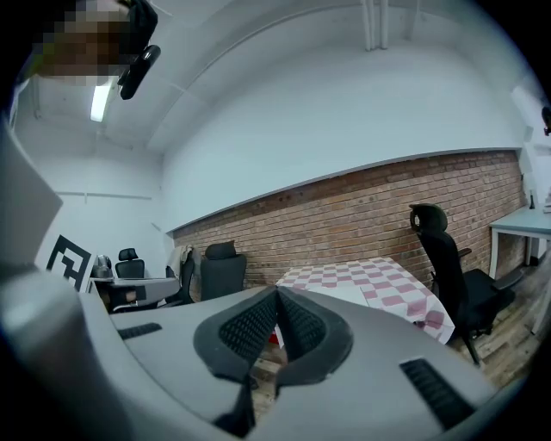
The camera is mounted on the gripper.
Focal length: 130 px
depth check: point <173, 216> vs point <256, 196>, which is farther
Answer in a sentence.
Checking point <173, 216> against point <256, 196>, the farther from the camera turns out to be point <173, 216>.
Depth estimate for point <346, 229>, please. In centimeters, please. Tell me briefly.
Looking through the camera, point <346, 229> is about 93.5 centimeters away.
Point to any table, then give the depth in centimeters.
<387, 280>, 50.0 centimeters
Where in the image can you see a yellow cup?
I don't see the yellow cup anywhere in the frame.
